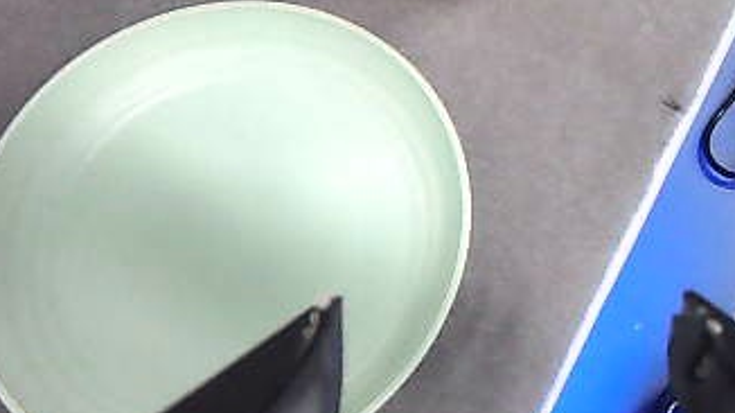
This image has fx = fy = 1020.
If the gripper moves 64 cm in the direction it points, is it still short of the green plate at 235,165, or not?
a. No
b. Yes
a. No
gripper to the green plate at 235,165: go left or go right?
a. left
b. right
a. left
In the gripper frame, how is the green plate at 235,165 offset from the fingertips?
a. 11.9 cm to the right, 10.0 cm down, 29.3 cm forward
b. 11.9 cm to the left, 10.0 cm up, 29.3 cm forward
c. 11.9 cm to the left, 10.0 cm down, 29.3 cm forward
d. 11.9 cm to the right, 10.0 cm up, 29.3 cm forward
c. 11.9 cm to the left, 10.0 cm down, 29.3 cm forward
